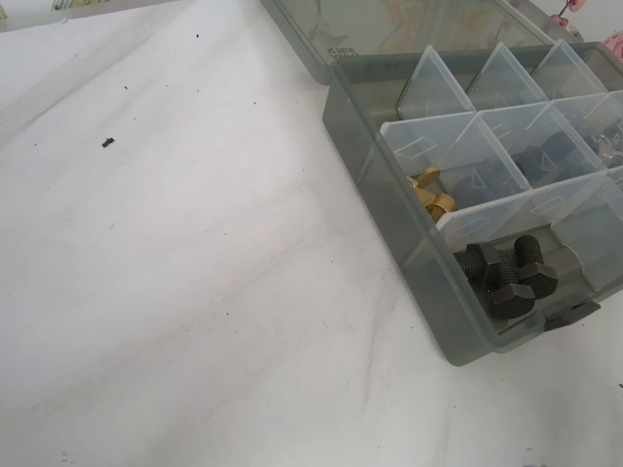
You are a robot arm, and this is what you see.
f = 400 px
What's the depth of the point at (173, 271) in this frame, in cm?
22 cm.
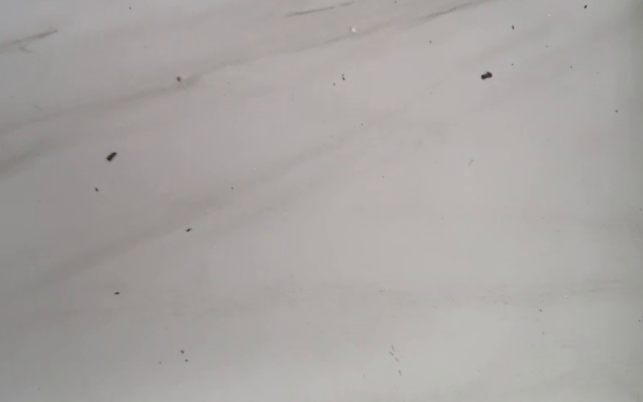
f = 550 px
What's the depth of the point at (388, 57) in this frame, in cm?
29 cm.
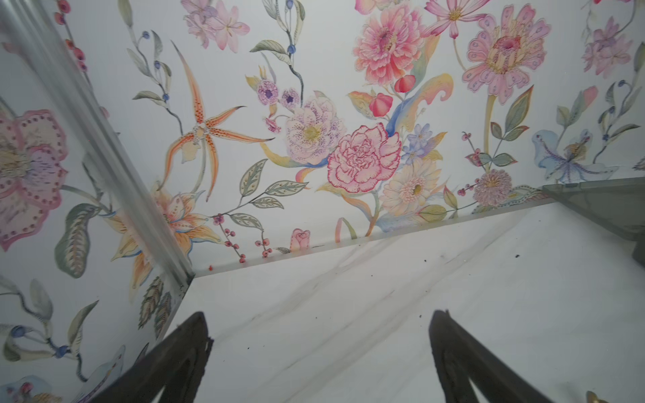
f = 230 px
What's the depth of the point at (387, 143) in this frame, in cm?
44 cm.
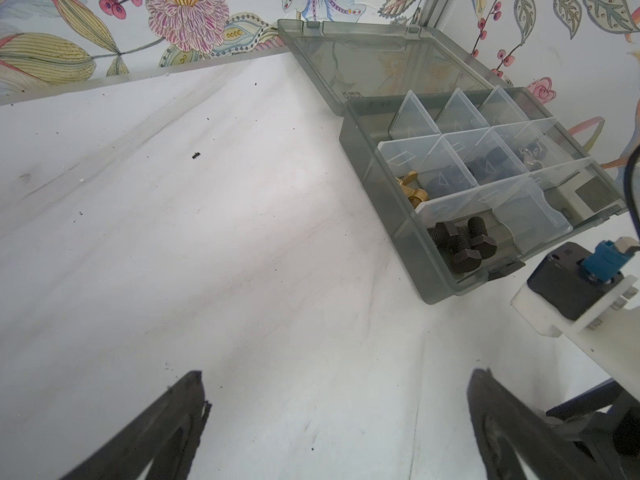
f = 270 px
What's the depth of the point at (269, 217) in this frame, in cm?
24 cm.
